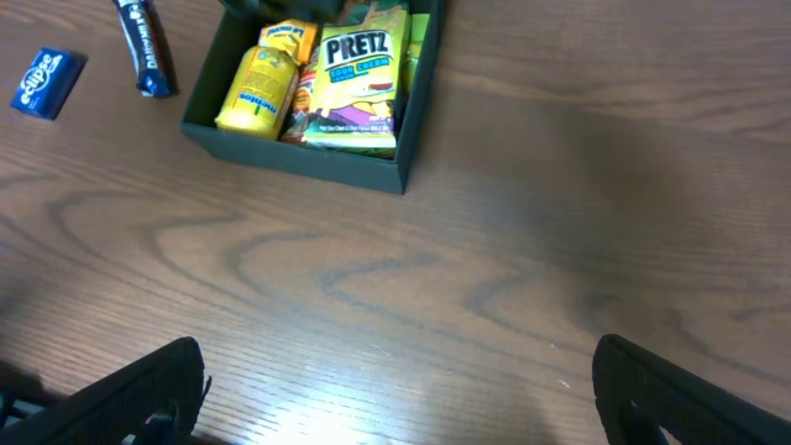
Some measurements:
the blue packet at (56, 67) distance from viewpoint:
0.44 m
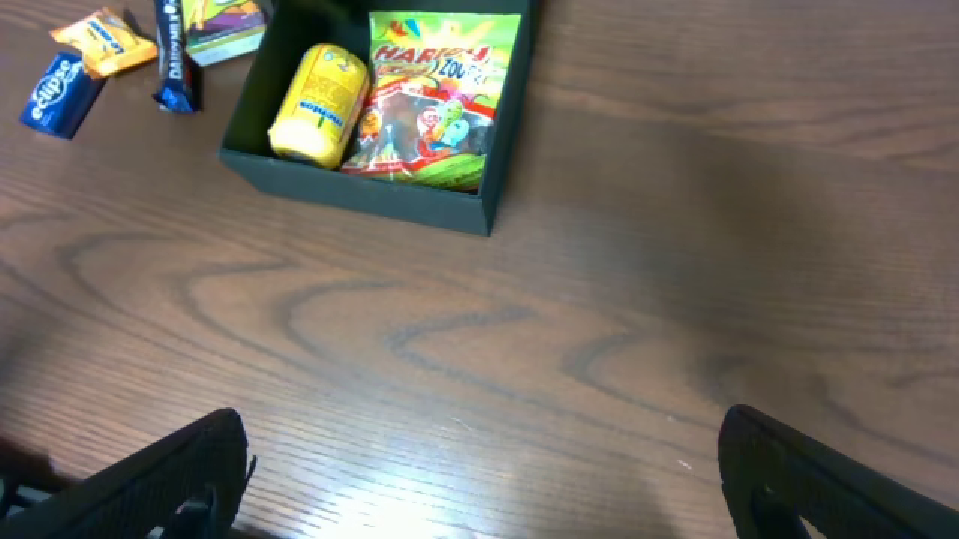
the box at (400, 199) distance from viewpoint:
0.36 m
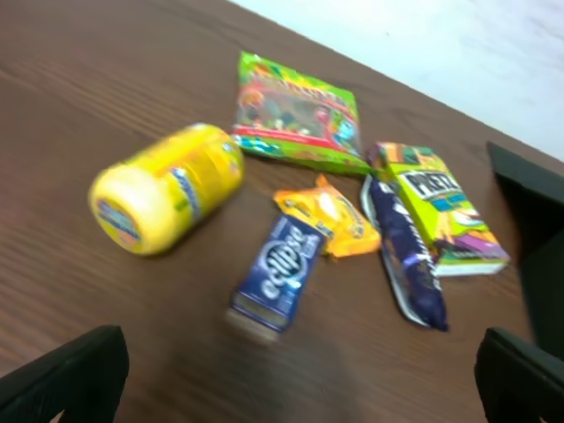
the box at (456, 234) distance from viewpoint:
0.32 m
